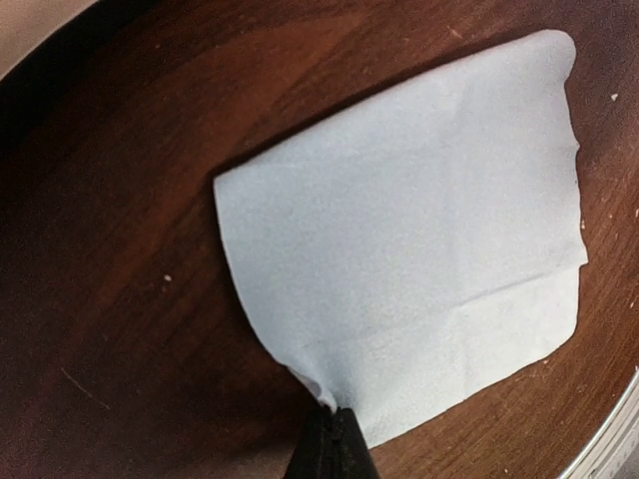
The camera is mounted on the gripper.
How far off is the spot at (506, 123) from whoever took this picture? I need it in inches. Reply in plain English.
About 3.8 in.
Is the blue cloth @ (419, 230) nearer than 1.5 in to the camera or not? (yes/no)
No.
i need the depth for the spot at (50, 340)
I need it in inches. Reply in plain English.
Close to 2.8 in.
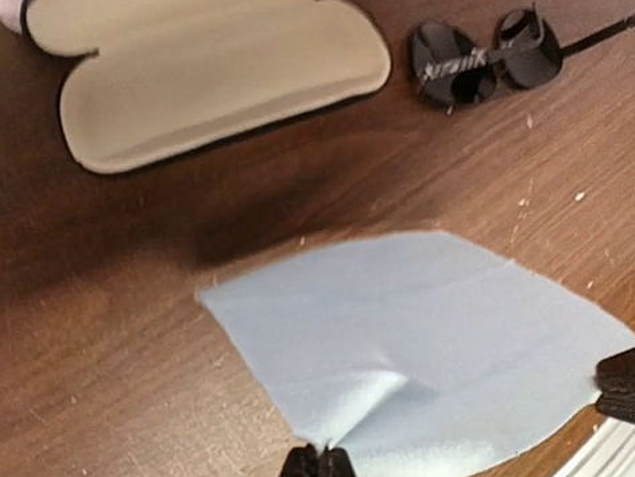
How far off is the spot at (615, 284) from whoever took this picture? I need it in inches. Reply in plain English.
About 11.9 in.
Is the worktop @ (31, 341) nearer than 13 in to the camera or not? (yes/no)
Yes.
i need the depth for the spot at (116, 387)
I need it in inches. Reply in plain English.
Close to 7.4 in.
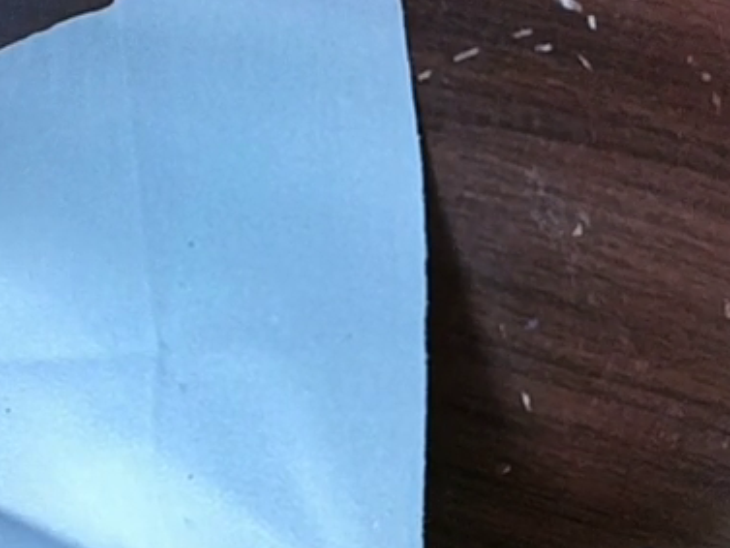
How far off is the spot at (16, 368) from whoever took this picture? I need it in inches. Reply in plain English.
About 4.9 in.
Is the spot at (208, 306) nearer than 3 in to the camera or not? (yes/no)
No.
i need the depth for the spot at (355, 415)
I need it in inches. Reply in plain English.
Close to 4.2 in.
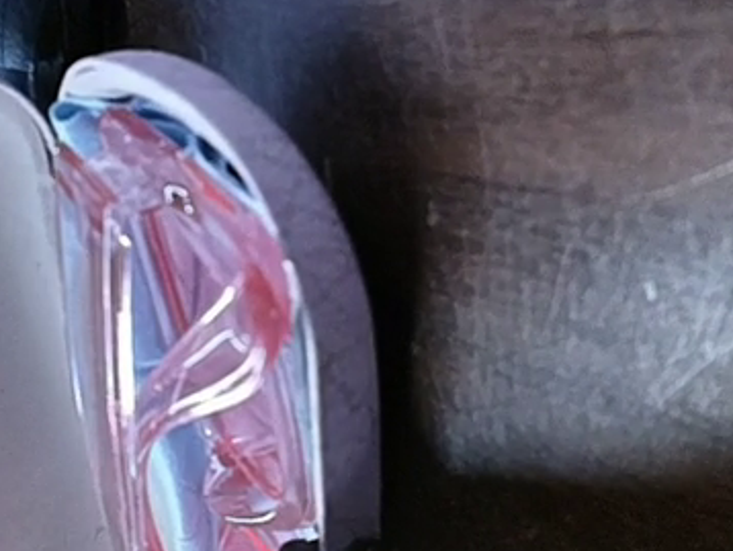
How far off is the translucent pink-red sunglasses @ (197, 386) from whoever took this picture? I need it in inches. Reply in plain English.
About 3.9 in.
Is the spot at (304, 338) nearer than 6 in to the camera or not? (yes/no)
Yes.
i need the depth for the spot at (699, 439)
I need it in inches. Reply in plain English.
Close to 1.9 in.
